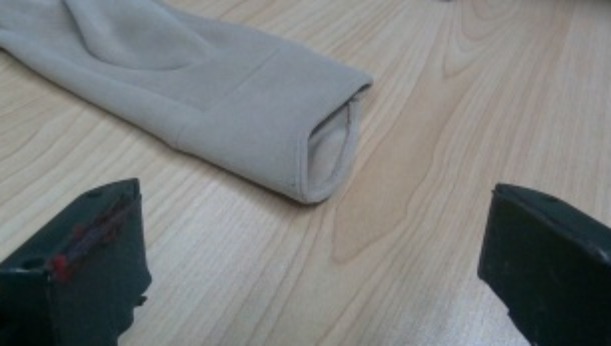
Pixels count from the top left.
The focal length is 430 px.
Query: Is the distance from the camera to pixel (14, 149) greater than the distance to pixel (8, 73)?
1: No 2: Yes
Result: 1
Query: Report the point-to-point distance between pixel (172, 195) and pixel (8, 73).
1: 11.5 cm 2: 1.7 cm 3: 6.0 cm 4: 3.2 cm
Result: 1
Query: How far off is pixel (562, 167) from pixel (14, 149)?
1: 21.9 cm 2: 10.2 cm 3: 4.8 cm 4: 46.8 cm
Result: 1
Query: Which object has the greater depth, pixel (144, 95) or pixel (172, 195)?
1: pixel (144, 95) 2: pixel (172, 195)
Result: 1
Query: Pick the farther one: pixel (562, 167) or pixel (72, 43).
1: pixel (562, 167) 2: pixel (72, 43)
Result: 2
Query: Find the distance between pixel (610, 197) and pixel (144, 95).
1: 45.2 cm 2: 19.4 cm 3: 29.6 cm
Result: 2
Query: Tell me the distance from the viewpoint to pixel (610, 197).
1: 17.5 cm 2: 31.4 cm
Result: 1
